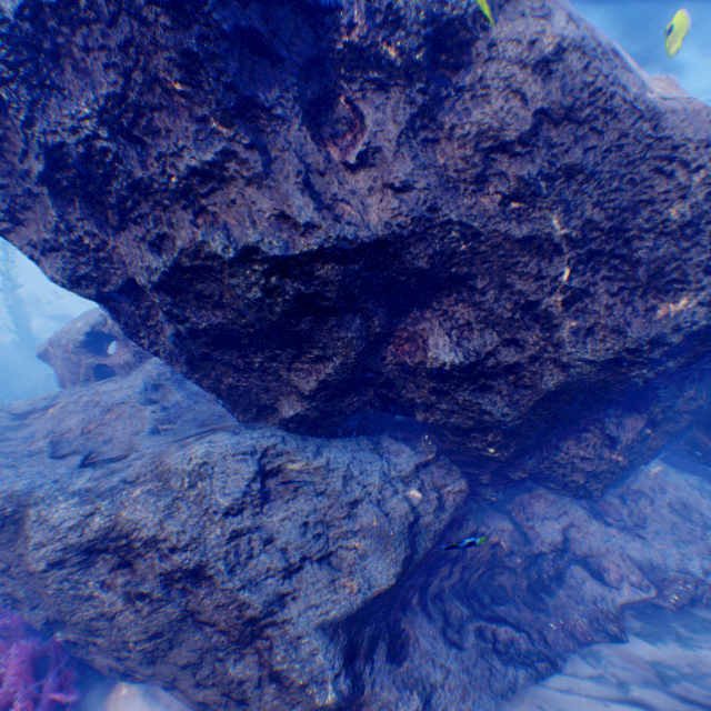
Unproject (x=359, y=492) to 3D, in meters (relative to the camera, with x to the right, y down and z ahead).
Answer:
(0.05, 1.86, 4.81)

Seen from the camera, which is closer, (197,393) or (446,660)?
(446,660)

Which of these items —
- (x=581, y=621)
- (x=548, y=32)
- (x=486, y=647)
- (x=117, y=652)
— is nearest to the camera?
(x=548, y=32)

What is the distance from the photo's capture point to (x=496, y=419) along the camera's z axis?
4332mm

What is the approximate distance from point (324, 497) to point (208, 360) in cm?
227

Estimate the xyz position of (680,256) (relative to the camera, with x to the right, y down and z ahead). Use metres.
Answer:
(3.20, -0.98, 3.50)

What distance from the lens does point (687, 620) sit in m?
5.65

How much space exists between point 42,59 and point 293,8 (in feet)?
7.20

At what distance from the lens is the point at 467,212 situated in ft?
11.9

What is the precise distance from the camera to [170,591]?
156 inches

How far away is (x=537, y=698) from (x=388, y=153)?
22.2ft

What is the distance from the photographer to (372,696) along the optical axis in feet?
13.7

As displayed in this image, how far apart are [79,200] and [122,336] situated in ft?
12.4

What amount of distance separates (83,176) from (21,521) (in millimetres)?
4199

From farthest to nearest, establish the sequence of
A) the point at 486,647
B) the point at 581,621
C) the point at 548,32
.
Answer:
the point at 581,621 → the point at 486,647 → the point at 548,32

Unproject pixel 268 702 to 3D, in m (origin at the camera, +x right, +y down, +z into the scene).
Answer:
(-0.98, 3.91, 4.00)

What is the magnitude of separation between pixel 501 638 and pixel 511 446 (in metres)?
3.07

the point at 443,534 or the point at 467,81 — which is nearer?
the point at 467,81

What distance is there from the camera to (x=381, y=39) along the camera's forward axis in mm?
3381

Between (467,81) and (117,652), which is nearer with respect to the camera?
(467,81)

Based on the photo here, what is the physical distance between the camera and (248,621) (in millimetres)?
3986

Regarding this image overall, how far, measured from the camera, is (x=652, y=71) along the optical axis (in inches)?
500

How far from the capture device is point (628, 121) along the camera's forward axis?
3.29m
